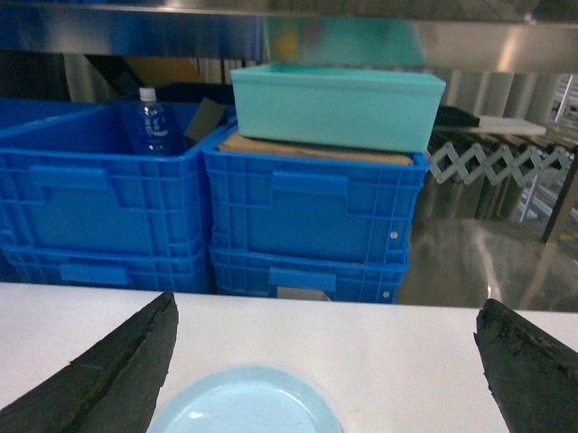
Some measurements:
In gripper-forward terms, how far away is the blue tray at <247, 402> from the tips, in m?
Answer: 0.159
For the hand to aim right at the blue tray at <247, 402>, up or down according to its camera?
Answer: down
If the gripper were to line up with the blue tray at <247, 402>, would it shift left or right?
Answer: left
